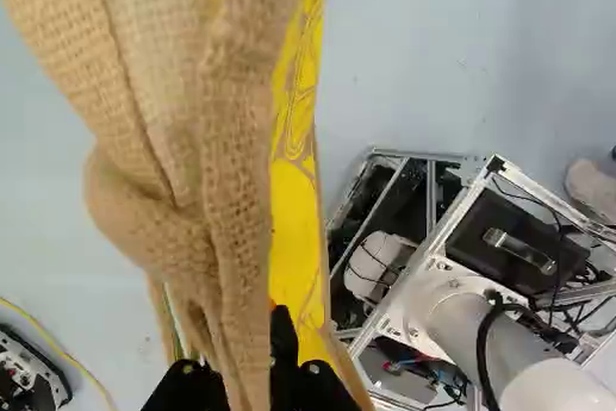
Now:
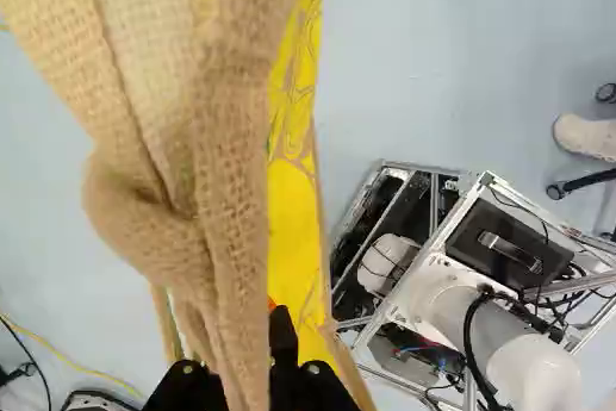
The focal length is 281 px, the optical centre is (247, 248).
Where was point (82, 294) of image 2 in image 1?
[10, 198]
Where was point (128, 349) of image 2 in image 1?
[51, 282]
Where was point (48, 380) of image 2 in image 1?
out of view
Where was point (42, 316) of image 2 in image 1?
out of view
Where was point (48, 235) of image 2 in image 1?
out of view
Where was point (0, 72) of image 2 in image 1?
out of view
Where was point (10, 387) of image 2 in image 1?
out of view
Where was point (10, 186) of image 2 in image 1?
out of view
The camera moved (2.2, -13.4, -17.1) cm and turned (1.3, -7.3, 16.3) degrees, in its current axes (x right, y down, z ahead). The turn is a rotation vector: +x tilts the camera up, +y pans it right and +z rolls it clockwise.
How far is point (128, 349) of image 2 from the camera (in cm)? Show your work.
Same point in image 1: (51, 282)
Lens distortion: small
With the camera's turn undone = (51, 282) rotated by (-1.3, 7.3, -16.3) degrees = (116, 331)
Parallax in y = 331 - 349 = -18 px
Pixels from centre = 331 - 248 = 83 px
Depth = (focal length · move down - pixels from centre · move ahead) / parallax = (281 · (-13.4) - 83 · (-17.1)) / (-18) = (-3765.4 - (-1419.3)) / (-18) = -2346.1 / (-18) = 130.3 cm
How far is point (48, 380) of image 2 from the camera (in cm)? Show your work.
Same point in image 1: out of view, so can't triangulate
Depth by eye ≈ 138.0 cm
